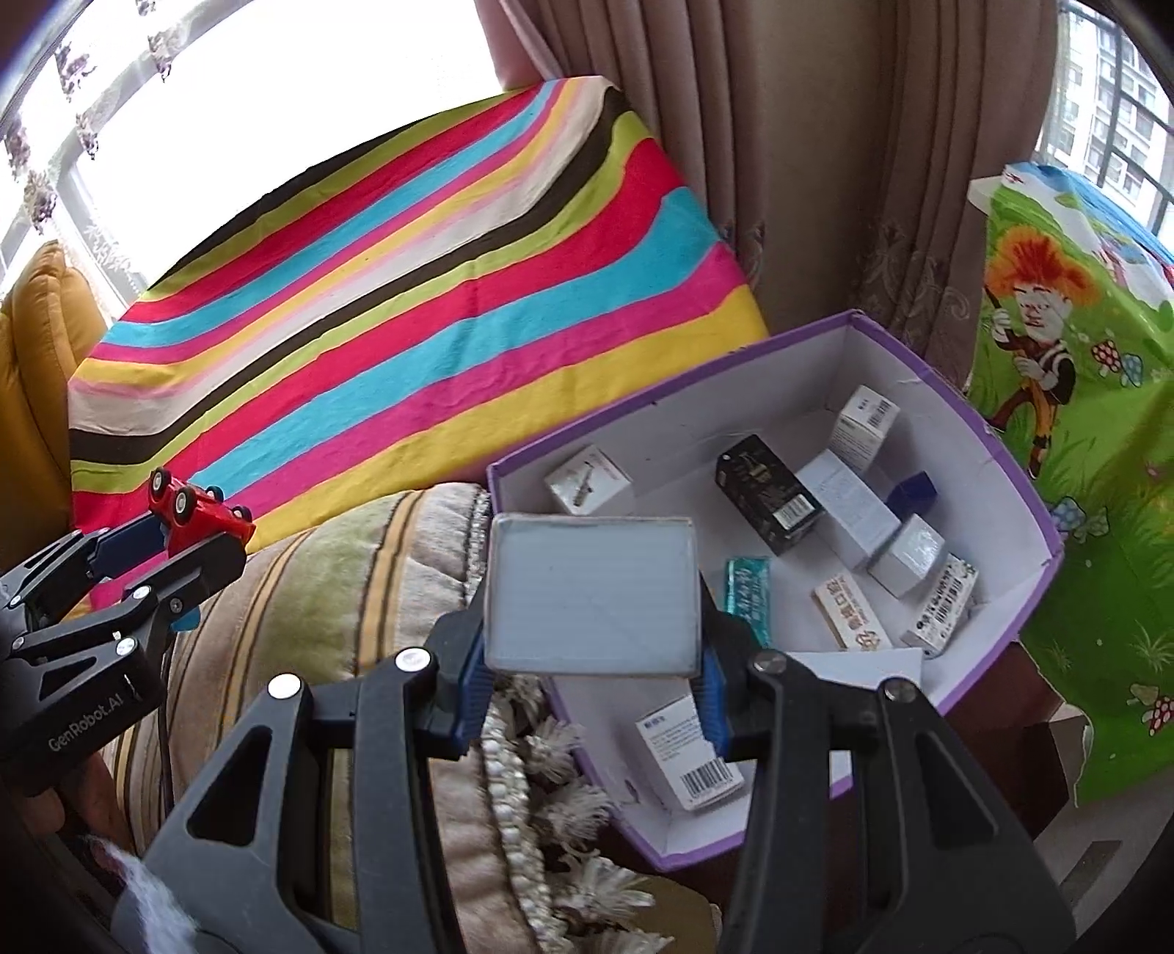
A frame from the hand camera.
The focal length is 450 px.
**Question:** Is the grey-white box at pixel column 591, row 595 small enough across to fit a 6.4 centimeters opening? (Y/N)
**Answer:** Y

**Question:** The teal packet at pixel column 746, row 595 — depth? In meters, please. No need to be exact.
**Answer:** 0.28

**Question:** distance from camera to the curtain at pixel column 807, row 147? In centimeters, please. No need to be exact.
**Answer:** 58

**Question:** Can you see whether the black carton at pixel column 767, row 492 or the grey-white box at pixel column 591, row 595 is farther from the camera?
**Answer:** black carton

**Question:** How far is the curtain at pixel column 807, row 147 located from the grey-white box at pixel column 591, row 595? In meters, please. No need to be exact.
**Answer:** 0.82

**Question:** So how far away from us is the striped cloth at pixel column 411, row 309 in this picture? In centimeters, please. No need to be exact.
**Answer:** 40

